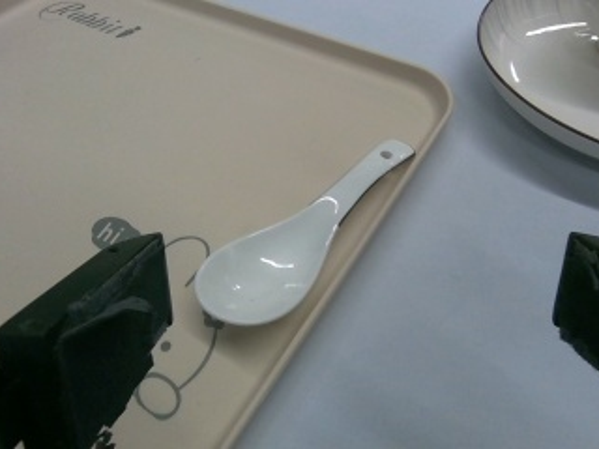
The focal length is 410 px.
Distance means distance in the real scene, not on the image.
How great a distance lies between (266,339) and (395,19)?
253mm

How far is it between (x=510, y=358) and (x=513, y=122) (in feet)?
0.458

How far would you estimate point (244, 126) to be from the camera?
25.0cm

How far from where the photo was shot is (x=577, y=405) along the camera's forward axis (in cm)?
14.9

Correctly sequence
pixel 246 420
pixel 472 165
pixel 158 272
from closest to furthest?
pixel 158 272
pixel 246 420
pixel 472 165

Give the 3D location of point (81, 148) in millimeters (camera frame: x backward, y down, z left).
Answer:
(-257, -46, 133)

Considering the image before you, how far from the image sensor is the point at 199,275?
6.75 inches

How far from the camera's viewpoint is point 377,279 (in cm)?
18.7

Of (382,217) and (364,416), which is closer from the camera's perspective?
(364,416)

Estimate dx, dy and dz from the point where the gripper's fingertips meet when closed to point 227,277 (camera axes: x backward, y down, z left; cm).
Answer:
(-6.4, 1.6, 4.7)

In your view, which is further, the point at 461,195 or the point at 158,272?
the point at 461,195

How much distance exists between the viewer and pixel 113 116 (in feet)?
0.884

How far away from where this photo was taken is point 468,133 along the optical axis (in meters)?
0.229

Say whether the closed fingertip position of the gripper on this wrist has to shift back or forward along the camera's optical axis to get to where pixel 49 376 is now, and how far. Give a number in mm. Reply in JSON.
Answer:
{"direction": "back", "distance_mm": 52}

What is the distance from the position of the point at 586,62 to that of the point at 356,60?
0.473ft

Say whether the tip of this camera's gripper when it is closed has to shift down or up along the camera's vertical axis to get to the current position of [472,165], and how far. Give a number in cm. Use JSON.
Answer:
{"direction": "up", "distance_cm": 3.9}

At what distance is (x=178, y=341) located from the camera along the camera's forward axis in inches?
7.07

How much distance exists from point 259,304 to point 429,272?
0.261ft

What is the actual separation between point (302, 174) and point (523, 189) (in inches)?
4.61

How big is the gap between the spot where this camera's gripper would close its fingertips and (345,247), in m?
0.084

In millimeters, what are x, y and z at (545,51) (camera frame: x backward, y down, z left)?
(-250, -112, -159)

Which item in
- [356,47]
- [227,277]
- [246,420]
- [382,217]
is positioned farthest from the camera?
[356,47]

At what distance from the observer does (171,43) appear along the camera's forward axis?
1.012 feet

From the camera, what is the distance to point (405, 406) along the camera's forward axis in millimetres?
157

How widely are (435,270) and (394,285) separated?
0.021 metres

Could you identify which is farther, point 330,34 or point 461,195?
point 330,34

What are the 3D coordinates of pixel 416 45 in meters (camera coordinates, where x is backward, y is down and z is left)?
(-0.279, -0.125, -0.082)
